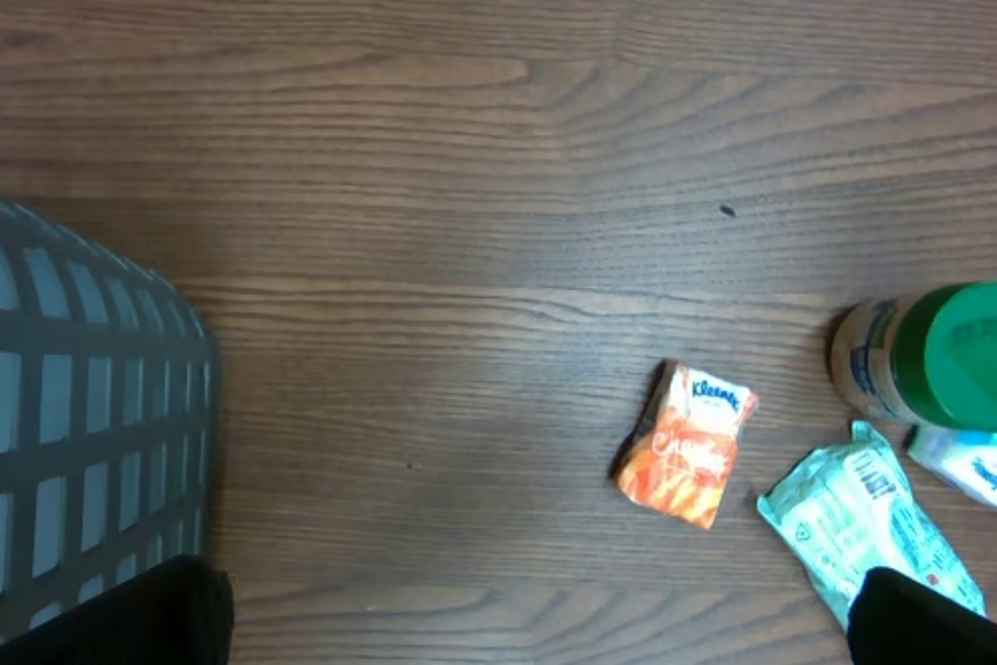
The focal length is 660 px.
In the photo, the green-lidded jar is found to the right of the gripper.
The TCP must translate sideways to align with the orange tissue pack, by 72 millimeters right.
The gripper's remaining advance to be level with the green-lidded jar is 180 millimeters.
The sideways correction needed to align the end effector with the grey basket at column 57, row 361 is 142 millimeters left.
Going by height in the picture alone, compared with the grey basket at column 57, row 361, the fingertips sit lower.
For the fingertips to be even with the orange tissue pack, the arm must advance 202 millimeters.
